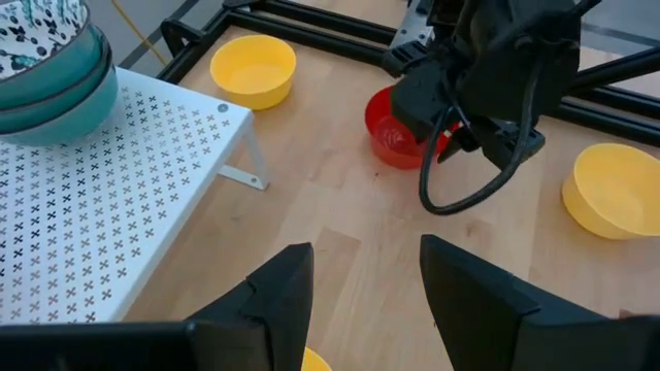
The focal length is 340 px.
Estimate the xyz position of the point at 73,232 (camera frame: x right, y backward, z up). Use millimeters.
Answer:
(-196, -249, -33)

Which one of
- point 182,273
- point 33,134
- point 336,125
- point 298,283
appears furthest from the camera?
point 336,125

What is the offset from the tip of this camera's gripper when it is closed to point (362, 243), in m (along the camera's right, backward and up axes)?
(0.025, -0.282, -0.045)

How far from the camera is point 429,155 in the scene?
29.6 cm

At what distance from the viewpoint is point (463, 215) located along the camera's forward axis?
409 millimetres

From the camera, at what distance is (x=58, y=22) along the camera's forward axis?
0.902 ft

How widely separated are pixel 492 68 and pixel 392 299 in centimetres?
24.9

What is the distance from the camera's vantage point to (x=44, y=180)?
0.888 feet

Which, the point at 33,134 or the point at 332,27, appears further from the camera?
the point at 332,27

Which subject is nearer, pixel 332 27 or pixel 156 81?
pixel 156 81

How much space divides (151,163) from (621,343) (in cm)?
30.7

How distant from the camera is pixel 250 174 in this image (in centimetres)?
43.4

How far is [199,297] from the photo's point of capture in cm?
36.1

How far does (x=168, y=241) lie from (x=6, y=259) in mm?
112

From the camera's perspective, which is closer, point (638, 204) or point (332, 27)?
point (638, 204)

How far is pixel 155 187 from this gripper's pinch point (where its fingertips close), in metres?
0.222

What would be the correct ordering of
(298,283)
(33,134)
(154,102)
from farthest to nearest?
1. (154,102)
2. (33,134)
3. (298,283)

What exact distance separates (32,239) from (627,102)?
0.710 meters

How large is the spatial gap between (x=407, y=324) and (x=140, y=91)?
354 millimetres

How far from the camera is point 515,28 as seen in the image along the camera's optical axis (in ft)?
0.644

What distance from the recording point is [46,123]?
0.230m

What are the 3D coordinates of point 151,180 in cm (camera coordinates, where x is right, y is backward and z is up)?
(-14.8, -27.1, 0.7)

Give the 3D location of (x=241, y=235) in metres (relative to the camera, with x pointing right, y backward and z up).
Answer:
(-0.108, -0.396, -0.055)

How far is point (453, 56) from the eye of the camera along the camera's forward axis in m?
0.292

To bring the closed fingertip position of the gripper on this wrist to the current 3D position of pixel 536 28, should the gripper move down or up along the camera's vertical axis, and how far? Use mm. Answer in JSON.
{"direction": "up", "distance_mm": 112}

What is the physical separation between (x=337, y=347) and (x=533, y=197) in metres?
0.305

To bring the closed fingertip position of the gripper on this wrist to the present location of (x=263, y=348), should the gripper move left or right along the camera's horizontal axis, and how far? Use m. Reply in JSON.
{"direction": "left", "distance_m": 0.022}
